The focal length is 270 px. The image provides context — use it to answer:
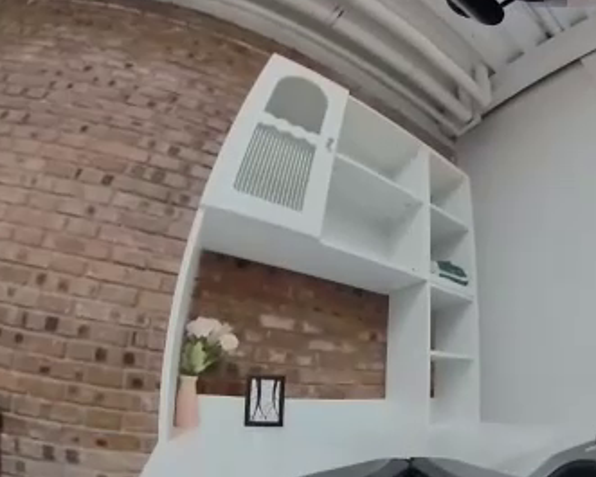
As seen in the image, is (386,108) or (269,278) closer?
(269,278)

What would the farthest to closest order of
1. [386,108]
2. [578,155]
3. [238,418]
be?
[386,108] > [578,155] > [238,418]

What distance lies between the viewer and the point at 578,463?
0.263 ft

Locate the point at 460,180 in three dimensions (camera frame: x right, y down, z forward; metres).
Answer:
(0.797, -0.343, 1.269)

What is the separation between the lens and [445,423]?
818mm

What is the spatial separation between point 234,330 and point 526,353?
1.244 m

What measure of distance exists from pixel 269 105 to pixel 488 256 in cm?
127.9

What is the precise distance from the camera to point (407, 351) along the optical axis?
864 millimetres

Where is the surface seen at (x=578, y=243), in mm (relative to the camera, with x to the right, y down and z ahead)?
(1200, -67, 799)

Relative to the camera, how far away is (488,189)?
1.440 metres

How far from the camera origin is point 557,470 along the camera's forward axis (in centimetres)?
9.1

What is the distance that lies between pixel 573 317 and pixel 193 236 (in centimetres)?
138.7

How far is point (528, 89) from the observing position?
4.629 ft

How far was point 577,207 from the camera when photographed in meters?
0.863

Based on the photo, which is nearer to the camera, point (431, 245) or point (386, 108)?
point (431, 245)

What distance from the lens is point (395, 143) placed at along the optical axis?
48.35 inches

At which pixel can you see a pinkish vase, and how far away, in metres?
(186, 405), 0.688 metres

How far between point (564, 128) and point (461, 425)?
1.700m
